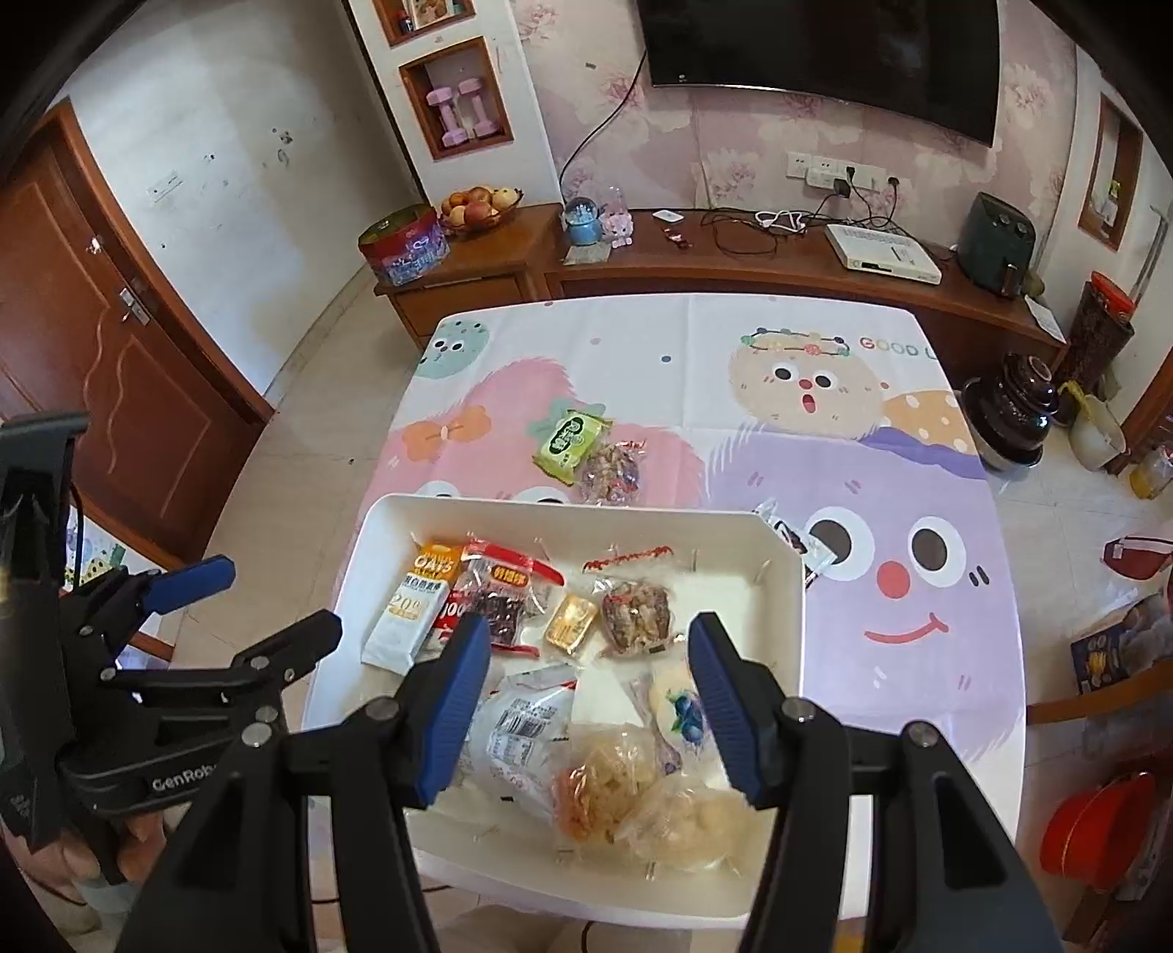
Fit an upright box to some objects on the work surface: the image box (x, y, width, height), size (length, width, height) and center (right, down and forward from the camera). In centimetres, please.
- green snack packet: [533, 411, 77, 74]; [6.8, 4.1, 1.8]; [-1.3, -2.8, 41.5] cm

